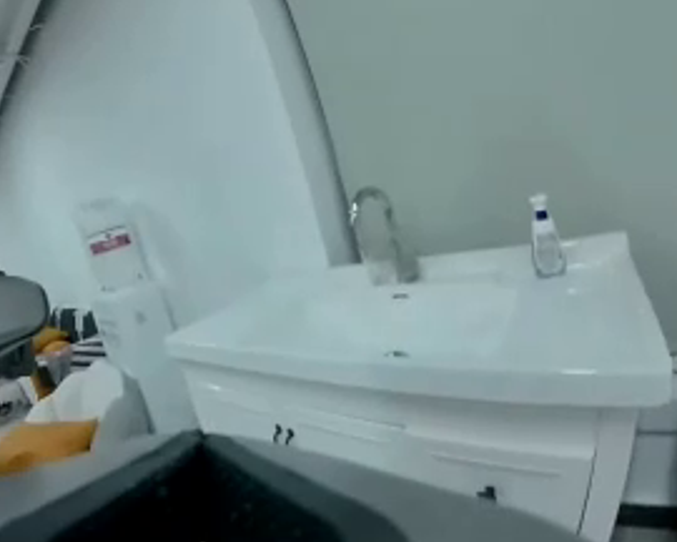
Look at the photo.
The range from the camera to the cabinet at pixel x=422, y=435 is 25.2 inches.
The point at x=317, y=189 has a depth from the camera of 47.1 inches.
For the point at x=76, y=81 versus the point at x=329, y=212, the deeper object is the point at x=76, y=81.
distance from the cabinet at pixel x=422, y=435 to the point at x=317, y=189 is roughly 31.4 inches
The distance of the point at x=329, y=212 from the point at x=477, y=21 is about 27.7 inches.
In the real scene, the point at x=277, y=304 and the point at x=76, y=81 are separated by 73.3 inches, point to point.
